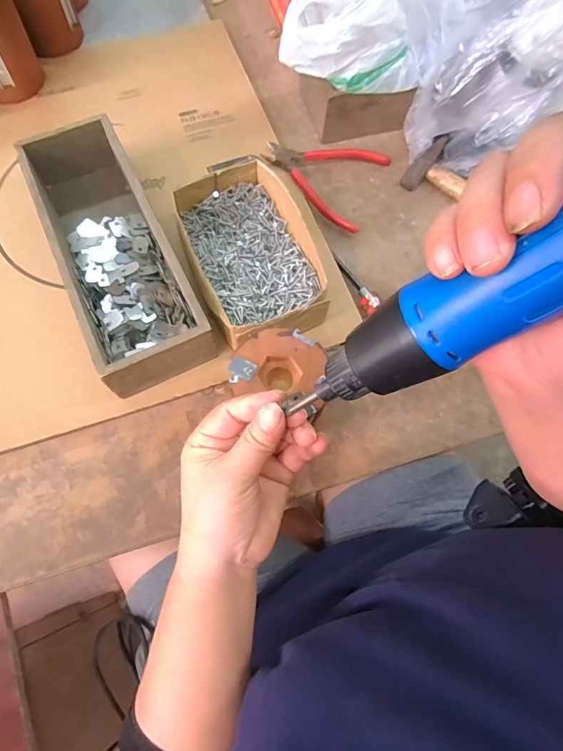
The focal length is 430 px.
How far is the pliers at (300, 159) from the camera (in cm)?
50.3
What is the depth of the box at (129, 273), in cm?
43.1
